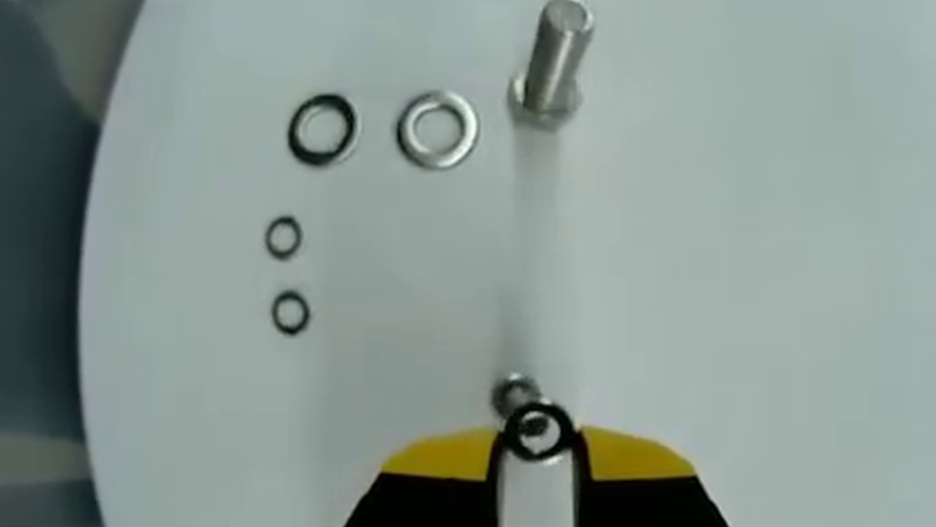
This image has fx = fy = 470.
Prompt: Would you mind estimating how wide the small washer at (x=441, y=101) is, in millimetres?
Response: about 34 millimetres

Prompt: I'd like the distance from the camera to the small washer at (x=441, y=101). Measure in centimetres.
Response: about 20.5 centimetres

